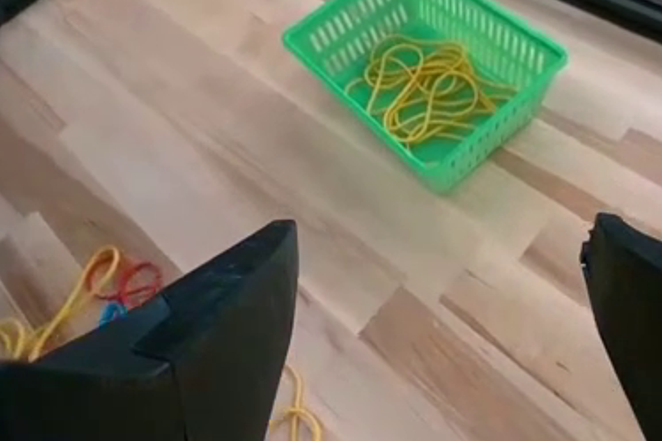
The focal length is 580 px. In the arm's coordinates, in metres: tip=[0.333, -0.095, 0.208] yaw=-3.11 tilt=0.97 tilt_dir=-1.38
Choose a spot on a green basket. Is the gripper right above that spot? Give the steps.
Green basket: at (425, 64)
Spot straight below the gripper: (508, 422)
Error right in the image ≈ -0.033 m
Error up in the image ≈ 0.226 m
Image right, in the arm's axes = (cos(yaw), sin(yaw)) = (cos(-3.11), sin(-3.11)) = (-1.000, -0.032)
Image up, in the arm's axes = (-sin(yaw), cos(yaw)) = (0.032, -1.000)
Move = error right × image right + error up × image up = -0.033 × (-1.000, -0.032) + 0.226 × (0.032, -1.000) = (0.040, -0.225) m
Target = tip + move = (0.333, -0.095) + (0.040, -0.225) = (0.373, -0.320) m
Length of the move = √(0.040² + (-0.225)²) = 0.229 m
Lined up (within 0.02 m)? 0.229 ≥ 0.02, so no
